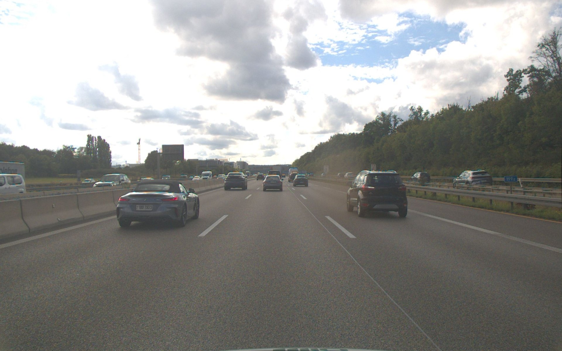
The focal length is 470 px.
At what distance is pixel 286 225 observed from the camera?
1397 cm

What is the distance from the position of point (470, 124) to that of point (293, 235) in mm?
63316

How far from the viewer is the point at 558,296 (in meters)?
5.90

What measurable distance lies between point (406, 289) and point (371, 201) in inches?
381

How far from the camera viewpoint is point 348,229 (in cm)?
1302

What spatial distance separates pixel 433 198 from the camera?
28452mm

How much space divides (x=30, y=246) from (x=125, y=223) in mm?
1969

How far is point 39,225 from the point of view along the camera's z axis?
12.8m

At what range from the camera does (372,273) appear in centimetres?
737

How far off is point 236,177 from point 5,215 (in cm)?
3188

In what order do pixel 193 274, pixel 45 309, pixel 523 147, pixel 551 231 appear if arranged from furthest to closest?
pixel 523 147 → pixel 551 231 → pixel 193 274 → pixel 45 309

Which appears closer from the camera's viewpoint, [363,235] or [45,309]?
[45,309]

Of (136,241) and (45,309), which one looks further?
(136,241)

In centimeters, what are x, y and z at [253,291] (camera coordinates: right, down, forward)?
(-42, 149, 618)

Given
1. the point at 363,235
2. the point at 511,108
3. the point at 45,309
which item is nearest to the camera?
the point at 45,309

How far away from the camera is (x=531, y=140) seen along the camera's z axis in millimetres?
48574

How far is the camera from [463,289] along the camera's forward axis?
6258mm

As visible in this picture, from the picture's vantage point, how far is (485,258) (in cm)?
866

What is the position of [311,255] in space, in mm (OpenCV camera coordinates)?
(497, 1488, 8917)

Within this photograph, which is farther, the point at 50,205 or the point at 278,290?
the point at 50,205

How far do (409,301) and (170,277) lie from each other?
341 cm

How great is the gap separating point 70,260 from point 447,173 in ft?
205

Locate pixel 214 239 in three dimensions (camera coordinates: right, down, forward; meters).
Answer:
(-1.65, 1.48, 10.97)
